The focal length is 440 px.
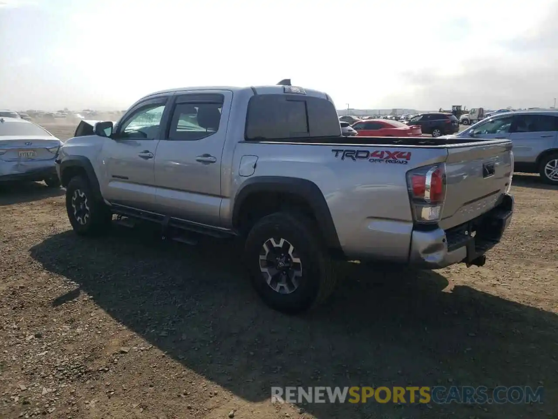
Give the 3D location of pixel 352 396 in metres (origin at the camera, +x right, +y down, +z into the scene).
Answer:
(0.47, 1.21, 2.88)

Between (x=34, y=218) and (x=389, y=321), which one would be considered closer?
(x=389, y=321)

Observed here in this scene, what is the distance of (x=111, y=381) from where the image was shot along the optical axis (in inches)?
120

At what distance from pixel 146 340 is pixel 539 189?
9.51 meters

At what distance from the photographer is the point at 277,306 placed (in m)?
3.93

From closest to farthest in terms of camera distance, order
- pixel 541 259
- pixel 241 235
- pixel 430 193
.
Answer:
pixel 430 193
pixel 241 235
pixel 541 259

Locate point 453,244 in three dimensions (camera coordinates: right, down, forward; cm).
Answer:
(131, 26, 335)

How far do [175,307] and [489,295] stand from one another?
9.91ft

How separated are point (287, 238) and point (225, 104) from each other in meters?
1.59

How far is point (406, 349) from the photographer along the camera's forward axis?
3.38m

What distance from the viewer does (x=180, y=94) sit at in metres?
4.92

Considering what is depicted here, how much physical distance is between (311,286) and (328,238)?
436mm

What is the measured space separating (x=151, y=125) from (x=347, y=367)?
3.51m

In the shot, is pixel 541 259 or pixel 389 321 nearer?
pixel 389 321

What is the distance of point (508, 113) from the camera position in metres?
11.3

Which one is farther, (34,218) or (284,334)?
(34,218)

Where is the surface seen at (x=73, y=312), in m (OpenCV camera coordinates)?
(-1.86, 0.93, 4.02)

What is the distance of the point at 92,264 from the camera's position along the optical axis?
17.0 ft

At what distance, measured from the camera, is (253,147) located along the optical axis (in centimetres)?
404

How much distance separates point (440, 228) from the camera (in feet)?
10.5

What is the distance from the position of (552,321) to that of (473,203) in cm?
126

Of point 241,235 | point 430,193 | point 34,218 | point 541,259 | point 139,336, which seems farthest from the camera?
point 34,218

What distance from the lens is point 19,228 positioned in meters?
6.79
